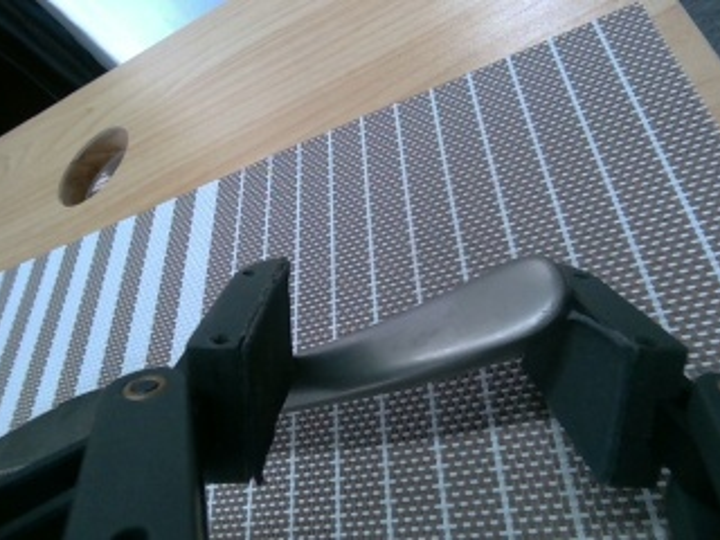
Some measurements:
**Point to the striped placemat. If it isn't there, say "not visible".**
[520, 178]

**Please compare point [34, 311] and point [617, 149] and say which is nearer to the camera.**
point [617, 149]

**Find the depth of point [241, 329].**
about 76 millimetres

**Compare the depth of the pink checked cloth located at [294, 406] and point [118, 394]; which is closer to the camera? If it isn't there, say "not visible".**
not visible

